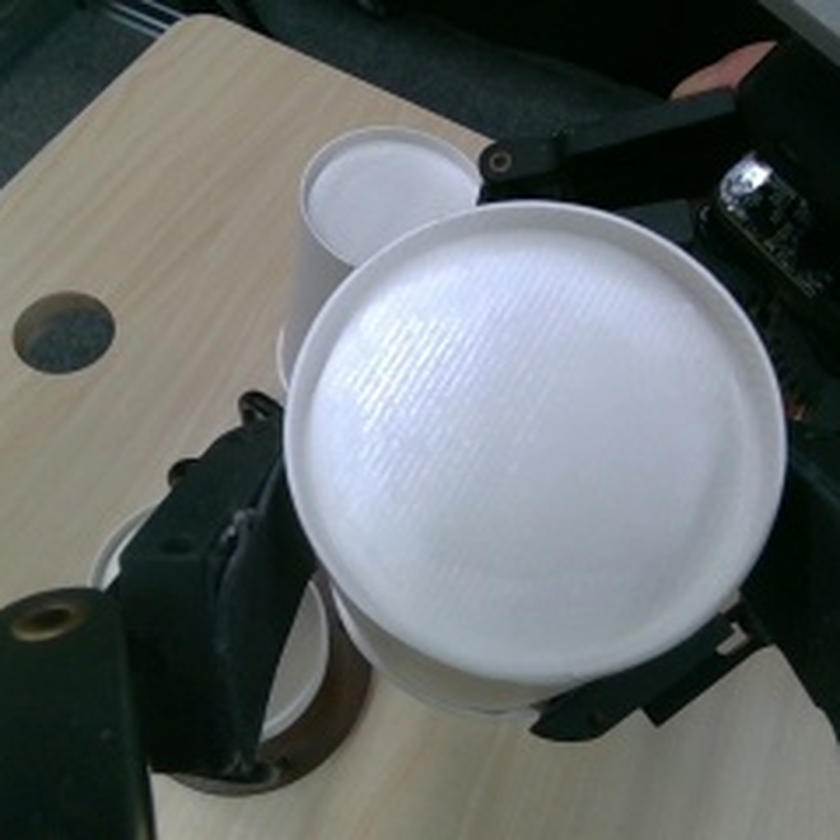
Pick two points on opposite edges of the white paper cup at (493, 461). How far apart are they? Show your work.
Actual size ~ 5.2 cm
Endpoints: (313, 539), (760, 347)
Apparent size = sqrt((760 - 313)**2 + (539 - 347)**2) = 486 px
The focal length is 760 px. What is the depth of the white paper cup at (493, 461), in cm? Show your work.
Distance from the camera = focal length * actual size / apparent size = 760 * 5.2 / 486 = 8.1 cm
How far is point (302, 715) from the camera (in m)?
0.32
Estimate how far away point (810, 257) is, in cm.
13.7
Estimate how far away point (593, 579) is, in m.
0.07
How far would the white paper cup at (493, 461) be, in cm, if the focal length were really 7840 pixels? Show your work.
Distance from the camera = focal length * actual size / apparent size = 7840 * 5.2 / 486 = 83.9 cm
